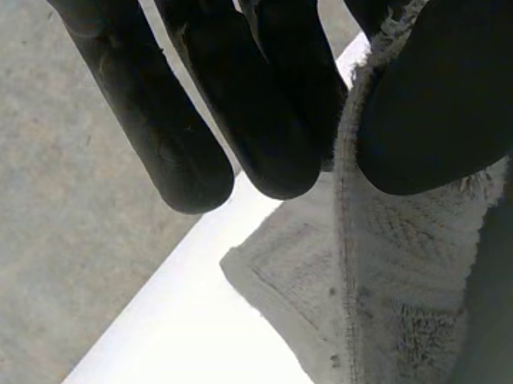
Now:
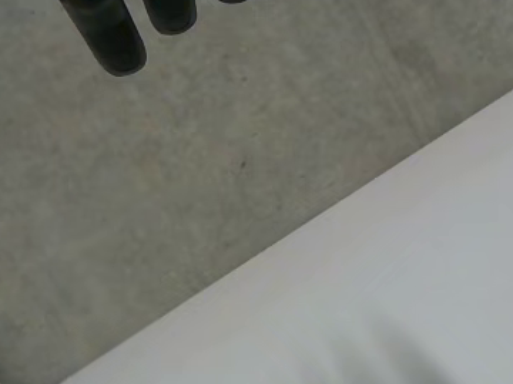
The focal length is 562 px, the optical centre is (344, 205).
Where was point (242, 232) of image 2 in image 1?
[172, 208]
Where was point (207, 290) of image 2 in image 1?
[156, 274]
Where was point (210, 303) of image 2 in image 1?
[160, 284]
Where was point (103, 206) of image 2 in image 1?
[23, 224]
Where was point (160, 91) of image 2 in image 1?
[41, 93]
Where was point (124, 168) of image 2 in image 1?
[31, 180]
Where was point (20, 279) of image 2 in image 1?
out of view
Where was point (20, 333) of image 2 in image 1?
out of view
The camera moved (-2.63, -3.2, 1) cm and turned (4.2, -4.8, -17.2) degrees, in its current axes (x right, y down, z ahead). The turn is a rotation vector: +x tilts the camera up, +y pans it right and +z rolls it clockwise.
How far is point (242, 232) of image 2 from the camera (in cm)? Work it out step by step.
Same point in image 1: (172, 208)
Lens distortion: small
Without the rotation = (172, 208) rotated by (-4.2, 4.8, 17.2) degrees = (222, 205)
Disparity in y = 205 − 232 = -27 px
Pixels from centre = 205 − 205 = 0 px
Depth = (focal length × move down − pixels from centre × move ahead) / disparity = (562 × (-3.2) − 0 × 1) / (-27) = (-1798.4 − 0) / (-27) = -1798.4 / (-27) = 66.6 cm
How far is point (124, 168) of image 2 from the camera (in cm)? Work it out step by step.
Same point in image 1: (31, 180)
Lens distortion: small
Without the rotation = (31, 180) rotated by (-4.2, 4.8, 17.2) degrees = (105, 140)
Disparity in y = 140 − 168 = -28 px
Pixels from centre = 140 − 205 = -65 px
Depth = (focal length × move down − pixels from centre × move ahead) / disparity = (562 × (-3.2) − (-65) × 1) / (-28) = (-1798.4 − (-65)) / (-28) = -1733.4 / (-28) = 61.9 cm
